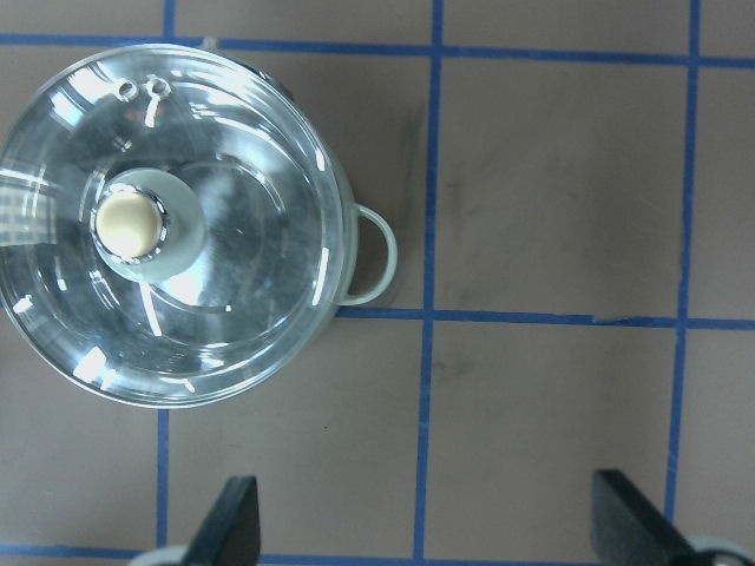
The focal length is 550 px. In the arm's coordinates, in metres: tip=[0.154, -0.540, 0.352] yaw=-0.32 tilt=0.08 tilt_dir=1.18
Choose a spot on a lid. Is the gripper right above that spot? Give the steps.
Lid: pixel (174, 254)
Going straight down, the gripper lands at: (392, 341)
Error right in the picture ≈ -0.136 m
Error up in the picture ≈ 0.076 m
Picture right, in the arm's axes = (cos(yaw), sin(yaw)) = (cos(-0.32), sin(-0.32)) = (0.949, -0.315)
Picture up, in the arm's axes = (-sin(yaw), cos(yaw)) = (0.315, 0.949)
Move = error right × picture right + error up × picture up = -0.136 × (0.949, -0.315) + 0.076 × (0.315, 0.949) = (-0.105, 0.115) m
Target = tip + move = (0.154, -0.540) + (-0.105, 0.115) = (0.049, -0.425) m
Length of the move = √((-0.105)² + 0.115²) = 0.156 m
Lined up (within 0.02 m)? 0.156 ≥ 0.02, so no
